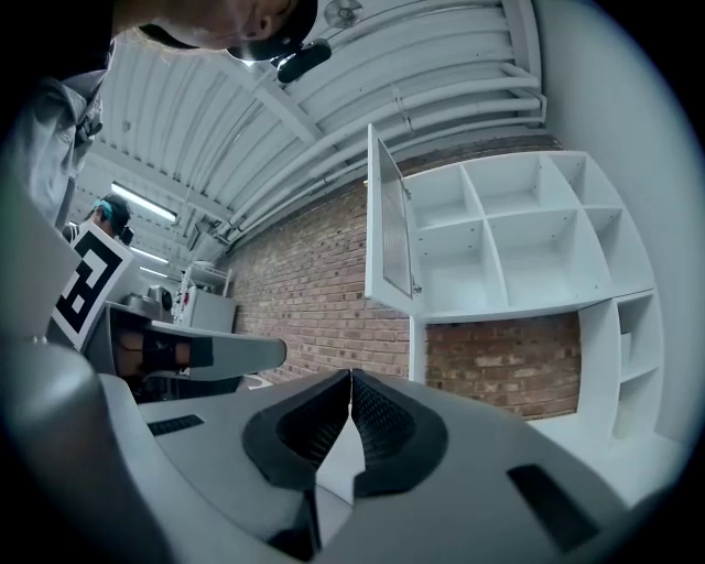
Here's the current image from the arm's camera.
Distance from camera to the open cabinet door at column 389, row 227: does it exceed 1 foot?
1) Yes
2) No
1) Yes
Who's closer to the camera, the point at column 281, row 262 or the point at column 418, row 354?
1) the point at column 418, row 354
2) the point at column 281, row 262
1) the point at column 418, row 354
Need to know how much deeper the point at column 365, row 240 is than the point at column 379, row 291.
1) 1.6 feet
2) 2.7 feet
2) 2.7 feet
Any idea how far the open cabinet door at column 389, row 227 is from the point at column 281, row 262?
1) 12.8 feet
2) 2.9 feet
3) 7.8 feet
4) 4.8 feet
4) 4.8 feet
How far is the point at column 217, row 273 from me, looking through this camera?
1) 7.1 feet
2) 13.2 feet
3) 24.5 feet
1) 7.1 feet
Find out if the point at column 227, row 231 is farther than 4.1 feet from the camera
1) No
2) Yes
2) Yes
